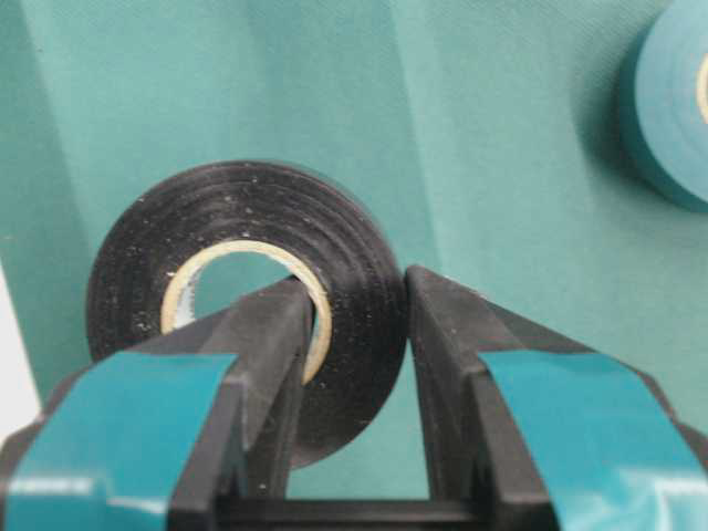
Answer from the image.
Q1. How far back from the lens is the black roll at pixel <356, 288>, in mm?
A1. I'd say 141 millimetres.

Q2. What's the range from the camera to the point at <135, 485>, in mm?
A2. 69 millimetres.

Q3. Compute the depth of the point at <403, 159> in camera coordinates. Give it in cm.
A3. It's roughly 22.5 centimetres from the lens.

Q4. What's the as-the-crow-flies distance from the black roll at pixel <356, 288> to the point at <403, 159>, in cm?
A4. That's roughly 9.4 centimetres.

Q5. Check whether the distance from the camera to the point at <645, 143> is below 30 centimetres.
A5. yes

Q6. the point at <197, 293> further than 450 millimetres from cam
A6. no

